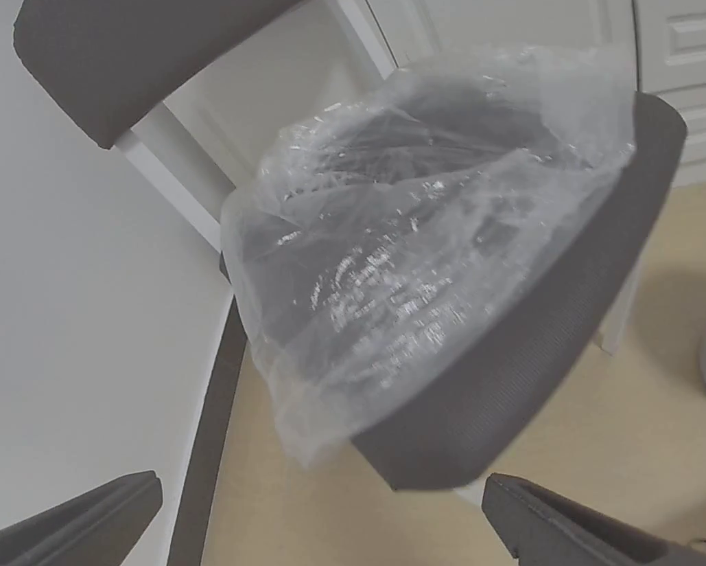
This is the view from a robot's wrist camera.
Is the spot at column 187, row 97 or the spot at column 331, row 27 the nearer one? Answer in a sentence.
Of the spot at column 187, row 97 and the spot at column 331, row 27, the one in front from the camera's view is the spot at column 331, row 27.
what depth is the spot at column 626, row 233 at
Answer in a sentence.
Seen from the camera, the spot at column 626, row 233 lies at a depth of 193 mm.
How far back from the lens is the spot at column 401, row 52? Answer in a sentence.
Along the camera's viewing axis, the spot at column 401, row 52 is 506 mm out.
